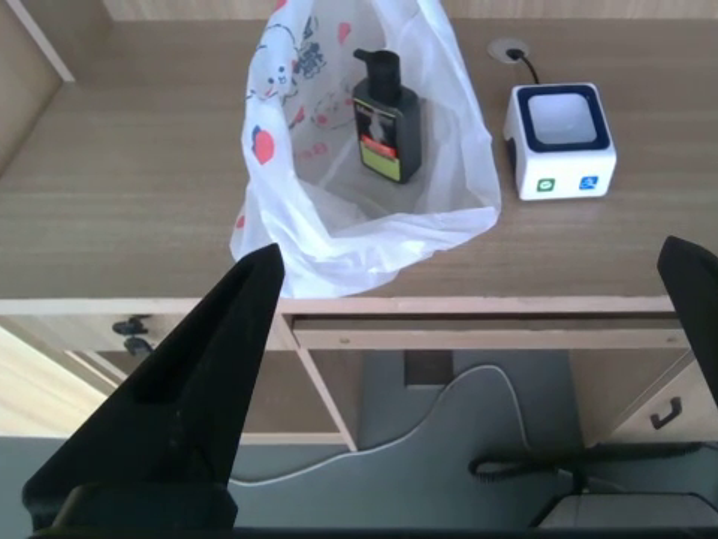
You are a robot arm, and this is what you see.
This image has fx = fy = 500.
Within the camera frame, is the drawer handle situated up or down from the bottle?
Answer: down
To land on the bag near column 388, row 219, should the bottle move up or down on screen?
Answer: down
Which horizontal direction does the bottle take toward the drawer handle in this image, right or left?
Answer: right
Based on the photo, is the bottle narrow enough to grip with fingers that open to 10 cm? Answer yes or no.
Answer: yes
Which horizontal direction in the frame leads the drawer handle to the bag near column 388, row 219?
Answer: left
Answer farther or closer: relative to the camera, which way must the drawer handle move to reach the bottle?
Answer: closer
